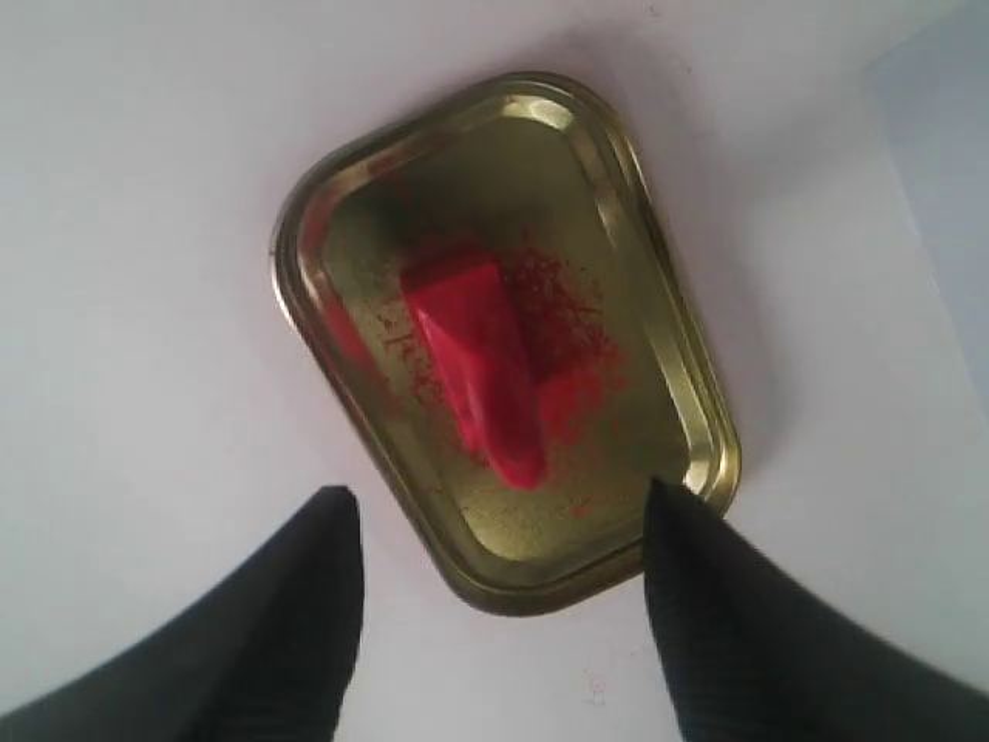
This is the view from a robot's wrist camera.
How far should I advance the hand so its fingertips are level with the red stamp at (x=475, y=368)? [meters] 0.035 meters
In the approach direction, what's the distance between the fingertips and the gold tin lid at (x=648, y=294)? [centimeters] 7.7 centimeters
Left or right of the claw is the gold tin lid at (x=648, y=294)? right
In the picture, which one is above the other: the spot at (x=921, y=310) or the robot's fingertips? the spot at (x=921, y=310)
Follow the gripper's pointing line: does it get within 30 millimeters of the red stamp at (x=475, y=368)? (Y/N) Y
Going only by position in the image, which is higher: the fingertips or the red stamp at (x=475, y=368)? the red stamp at (x=475, y=368)
